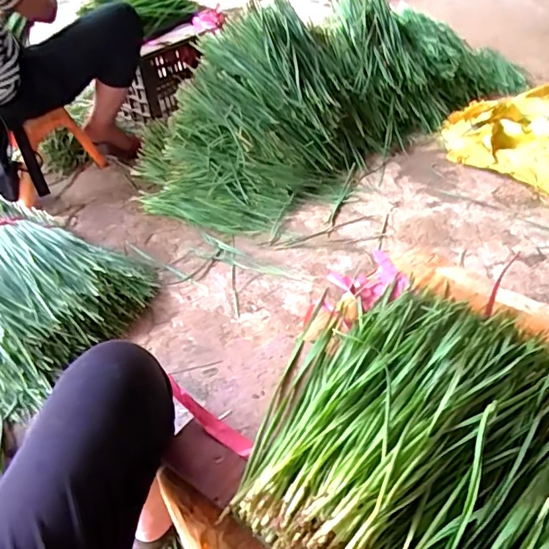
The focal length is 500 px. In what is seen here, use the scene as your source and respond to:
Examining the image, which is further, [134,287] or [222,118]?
[222,118]

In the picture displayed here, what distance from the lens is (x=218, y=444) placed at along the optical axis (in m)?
0.599

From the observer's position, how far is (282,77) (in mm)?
1536

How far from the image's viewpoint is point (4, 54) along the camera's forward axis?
1.227 metres

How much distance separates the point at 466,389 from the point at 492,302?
238 millimetres

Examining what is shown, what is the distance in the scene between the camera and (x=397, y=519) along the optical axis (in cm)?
44.1

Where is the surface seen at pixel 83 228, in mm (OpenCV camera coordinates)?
(-527, -126, 1419)

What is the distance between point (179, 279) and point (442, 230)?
2.373 ft

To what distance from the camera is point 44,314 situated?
106.0cm

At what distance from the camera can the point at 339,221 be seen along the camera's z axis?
143.3 centimetres

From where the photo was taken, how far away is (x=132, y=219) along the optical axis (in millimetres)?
1463

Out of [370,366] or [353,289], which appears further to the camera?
[353,289]

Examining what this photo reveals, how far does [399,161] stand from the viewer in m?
1.669

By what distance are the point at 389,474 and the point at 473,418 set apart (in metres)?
0.131

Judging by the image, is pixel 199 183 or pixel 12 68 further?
pixel 199 183

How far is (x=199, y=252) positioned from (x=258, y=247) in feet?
0.526

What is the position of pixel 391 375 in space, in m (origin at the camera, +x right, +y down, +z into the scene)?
(0.139, 0.120, 0.581)

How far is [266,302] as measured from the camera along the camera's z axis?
1235 millimetres

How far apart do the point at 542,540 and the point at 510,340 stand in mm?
279

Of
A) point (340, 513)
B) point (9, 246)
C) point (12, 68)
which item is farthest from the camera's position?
point (12, 68)

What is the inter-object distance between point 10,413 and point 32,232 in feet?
1.321

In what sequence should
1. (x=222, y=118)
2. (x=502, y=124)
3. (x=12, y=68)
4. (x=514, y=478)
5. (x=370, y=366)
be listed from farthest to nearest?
(x=502, y=124) > (x=222, y=118) > (x=12, y=68) > (x=370, y=366) > (x=514, y=478)

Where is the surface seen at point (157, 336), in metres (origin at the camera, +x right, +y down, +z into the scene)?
(-0.267, 0.145, 1.152)
